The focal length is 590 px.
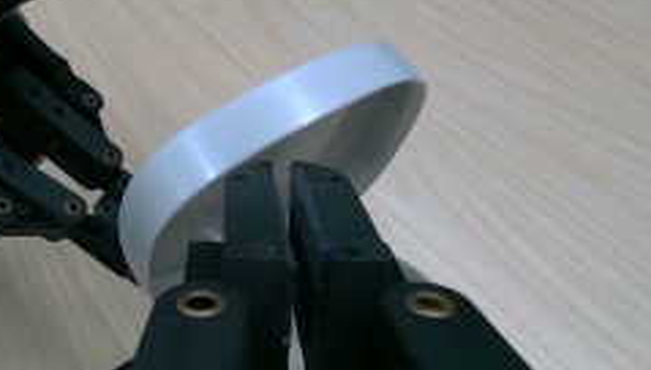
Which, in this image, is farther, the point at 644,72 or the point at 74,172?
the point at 644,72

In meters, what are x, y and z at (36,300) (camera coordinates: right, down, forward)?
(-0.140, 0.057, 0.270)

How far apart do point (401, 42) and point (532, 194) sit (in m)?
0.135

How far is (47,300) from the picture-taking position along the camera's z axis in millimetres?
270

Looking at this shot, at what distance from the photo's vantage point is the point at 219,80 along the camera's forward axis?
0.370 meters

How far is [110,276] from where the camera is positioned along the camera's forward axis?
11.07 inches

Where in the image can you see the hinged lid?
(273, 140)

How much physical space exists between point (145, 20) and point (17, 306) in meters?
0.224

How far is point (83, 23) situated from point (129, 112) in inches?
4.01

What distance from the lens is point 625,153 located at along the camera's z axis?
0.353 metres

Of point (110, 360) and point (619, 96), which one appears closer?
point (110, 360)

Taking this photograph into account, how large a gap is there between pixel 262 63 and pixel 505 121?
150 millimetres

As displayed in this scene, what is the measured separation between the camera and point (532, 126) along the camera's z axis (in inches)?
14.22

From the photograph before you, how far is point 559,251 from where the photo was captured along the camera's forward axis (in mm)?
310

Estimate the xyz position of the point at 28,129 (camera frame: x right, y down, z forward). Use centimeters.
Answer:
(-10.3, -1.9, 19.3)

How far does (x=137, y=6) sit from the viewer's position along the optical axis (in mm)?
414

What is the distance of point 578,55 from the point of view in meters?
0.403

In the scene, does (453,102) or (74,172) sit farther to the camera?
(453,102)
